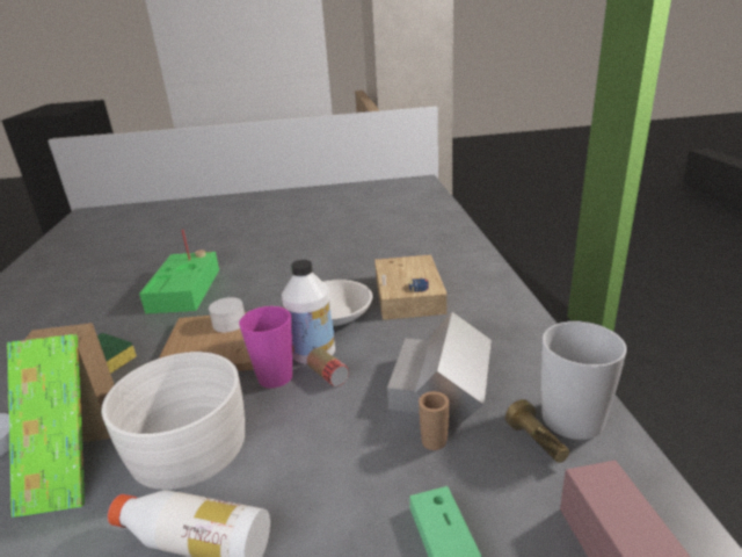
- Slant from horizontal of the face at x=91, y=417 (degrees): 90
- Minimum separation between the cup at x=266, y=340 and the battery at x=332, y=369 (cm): 2.1
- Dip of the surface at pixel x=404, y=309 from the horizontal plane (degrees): 90
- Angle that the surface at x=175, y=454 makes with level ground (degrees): 88
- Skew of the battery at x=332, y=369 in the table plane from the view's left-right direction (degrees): 51
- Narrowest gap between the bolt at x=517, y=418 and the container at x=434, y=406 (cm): 7.3
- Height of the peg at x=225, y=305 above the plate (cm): 3.5
